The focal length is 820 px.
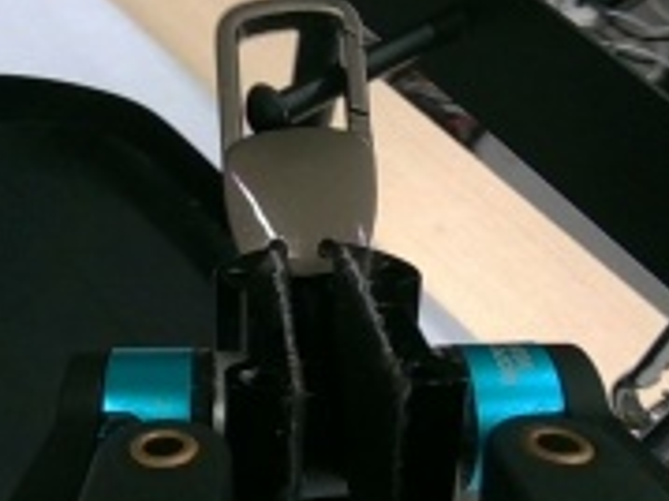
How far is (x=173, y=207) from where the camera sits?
32.1cm

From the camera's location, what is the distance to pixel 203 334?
0.971 feet

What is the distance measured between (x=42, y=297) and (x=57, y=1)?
0.163m

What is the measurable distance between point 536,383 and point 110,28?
33.6cm

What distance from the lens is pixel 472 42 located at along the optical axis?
0.135 meters

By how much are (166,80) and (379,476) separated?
306 millimetres

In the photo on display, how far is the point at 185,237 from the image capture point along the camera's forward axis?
1.036 feet

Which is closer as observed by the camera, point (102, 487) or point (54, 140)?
point (102, 487)

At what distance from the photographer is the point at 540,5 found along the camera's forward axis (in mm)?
123

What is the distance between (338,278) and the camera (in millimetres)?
102

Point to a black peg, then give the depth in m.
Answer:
(386, 50), 0.127 m

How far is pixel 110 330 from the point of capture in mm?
290

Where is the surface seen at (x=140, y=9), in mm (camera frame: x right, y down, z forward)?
(-99, -122, 408)

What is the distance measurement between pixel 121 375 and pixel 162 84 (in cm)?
29.6

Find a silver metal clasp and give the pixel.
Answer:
[297,158]

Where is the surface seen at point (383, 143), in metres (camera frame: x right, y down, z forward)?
(0.021, -0.049, 0.389)

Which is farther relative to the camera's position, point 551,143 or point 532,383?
point 551,143

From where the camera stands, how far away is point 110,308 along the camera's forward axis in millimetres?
295

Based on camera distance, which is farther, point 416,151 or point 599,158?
point 416,151
